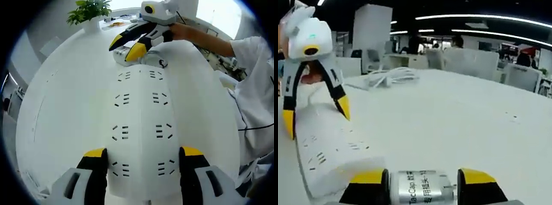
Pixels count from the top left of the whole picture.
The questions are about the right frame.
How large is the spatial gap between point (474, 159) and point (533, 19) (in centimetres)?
505.8

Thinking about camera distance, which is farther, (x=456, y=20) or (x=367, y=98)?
(x=456, y=20)

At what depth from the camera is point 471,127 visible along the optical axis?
261 millimetres

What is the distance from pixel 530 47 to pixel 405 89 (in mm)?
5171

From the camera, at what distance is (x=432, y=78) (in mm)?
740

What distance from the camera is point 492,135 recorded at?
0.232 meters

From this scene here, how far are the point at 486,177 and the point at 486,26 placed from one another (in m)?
5.303

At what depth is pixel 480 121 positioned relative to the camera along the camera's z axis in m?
0.287

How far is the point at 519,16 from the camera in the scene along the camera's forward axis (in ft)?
9.935

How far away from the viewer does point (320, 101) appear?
1.145 ft

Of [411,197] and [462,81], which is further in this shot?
[462,81]

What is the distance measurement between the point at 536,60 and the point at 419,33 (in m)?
4.224

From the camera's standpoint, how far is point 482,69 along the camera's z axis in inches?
41.80

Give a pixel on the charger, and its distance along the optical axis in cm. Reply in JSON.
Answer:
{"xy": [423, 186], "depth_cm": 9.4}

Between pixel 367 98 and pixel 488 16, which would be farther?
pixel 488 16

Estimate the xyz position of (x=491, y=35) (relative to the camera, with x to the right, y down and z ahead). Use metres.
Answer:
(2.564, -2.331, 4.193)

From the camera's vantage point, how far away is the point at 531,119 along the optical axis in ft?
0.974

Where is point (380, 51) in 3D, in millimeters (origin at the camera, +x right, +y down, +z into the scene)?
(-838, -1215, 3309)
